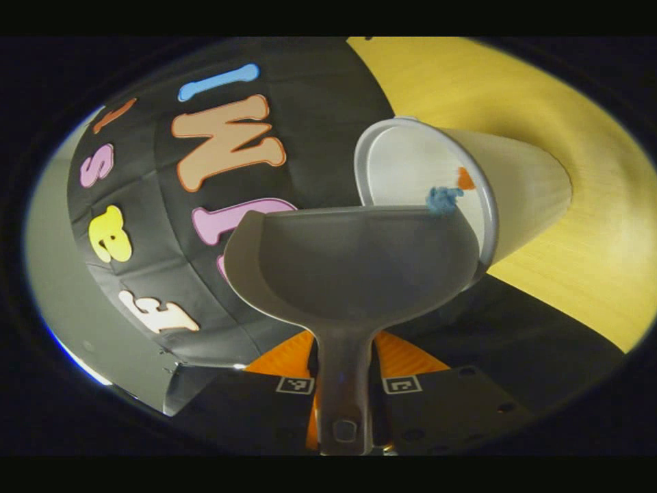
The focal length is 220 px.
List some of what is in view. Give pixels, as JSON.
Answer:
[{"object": "smaller orange paper scrap", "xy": [465, 179]}, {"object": "grey plastic dustpan", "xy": [349, 256]}, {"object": "crumpled blue paper scrap", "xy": [443, 200]}]

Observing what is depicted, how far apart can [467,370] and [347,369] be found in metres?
0.06

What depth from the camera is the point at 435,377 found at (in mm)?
62

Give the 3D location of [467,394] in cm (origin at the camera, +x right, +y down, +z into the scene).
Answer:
(4.7, 6.0, 4.7)

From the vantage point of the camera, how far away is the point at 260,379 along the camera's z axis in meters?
0.07

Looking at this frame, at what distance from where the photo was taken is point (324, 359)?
0.317ft

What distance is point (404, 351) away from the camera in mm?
94

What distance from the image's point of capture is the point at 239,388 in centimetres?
6.1

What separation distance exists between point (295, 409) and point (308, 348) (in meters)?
0.05

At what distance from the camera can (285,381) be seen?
2.69 inches

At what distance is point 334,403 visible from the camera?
0.08 m

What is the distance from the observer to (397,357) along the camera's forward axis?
90 millimetres

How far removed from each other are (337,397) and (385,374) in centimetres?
2.8

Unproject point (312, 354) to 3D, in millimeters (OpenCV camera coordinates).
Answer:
(-9, 63, 99)
